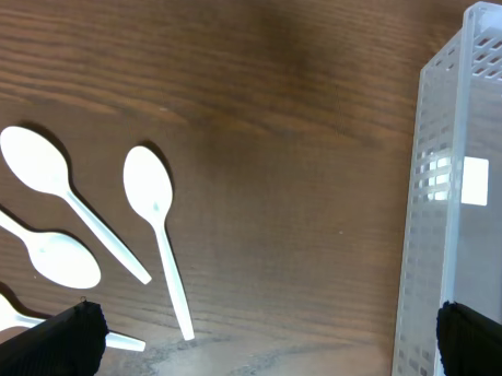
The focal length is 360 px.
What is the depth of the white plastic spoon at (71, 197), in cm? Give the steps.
Actual span ≈ 17.0 cm
Edge pixels: (4, 130), (149, 275)
Apparent span = √((149 - 4)² + (275 - 130)²) = 205 px
Distance from the camera = focal length · actual span / apparent span = 360 · 17.0 / 205 = 29.9 cm
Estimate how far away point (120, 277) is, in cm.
30.0
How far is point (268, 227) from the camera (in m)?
0.317
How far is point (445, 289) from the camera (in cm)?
24.3
